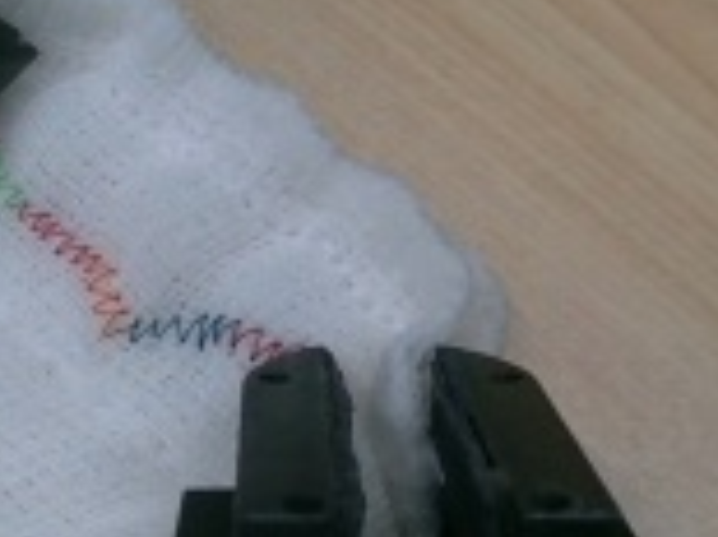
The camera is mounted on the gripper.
pixel (224, 178) z-depth (centimeters): 10.9
proximity winner pixel (164, 409) vs pixel (321, 6): pixel (164, 409)
spatial distance pixel (257, 150) to pixel (164, 409) (centimeters): 3.2
distance from camera to pixel (71, 506) (centimeters): 9.1
pixel (257, 150) z distance from camera (centimeters): 11.2
